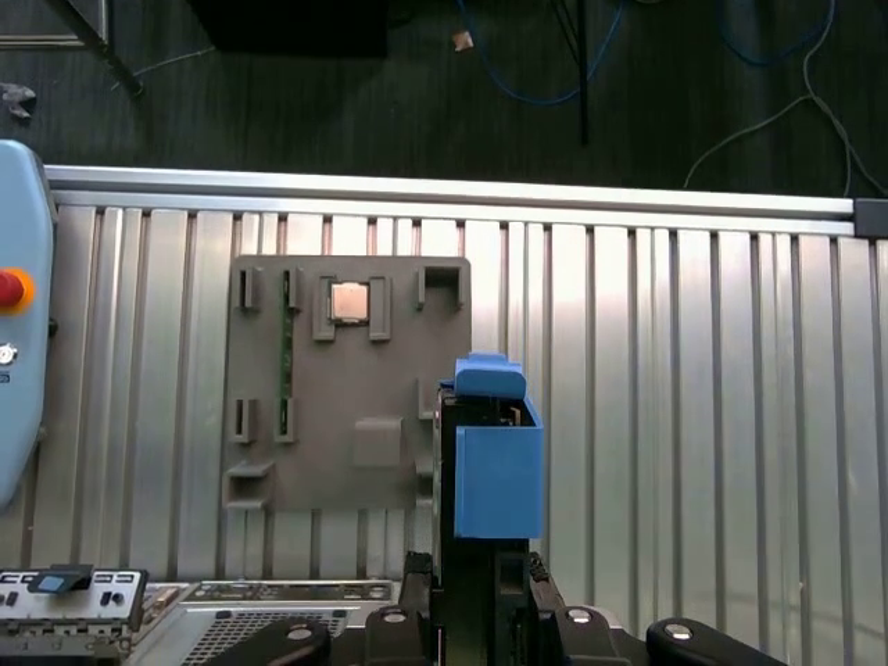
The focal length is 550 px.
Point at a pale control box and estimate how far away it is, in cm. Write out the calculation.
Position in the image: (17, 390)
Opposite edges: (28, 147), (28, 459)
Size in pixels = 459 - 147 = 312 px
True size ≈ 24.9 cm
Distance = focal length * true size / size in pixels = 550 * 24.9 / 312 = 43.9 cm
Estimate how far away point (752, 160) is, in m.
1.375
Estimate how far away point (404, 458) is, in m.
0.469
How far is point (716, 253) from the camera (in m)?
0.510
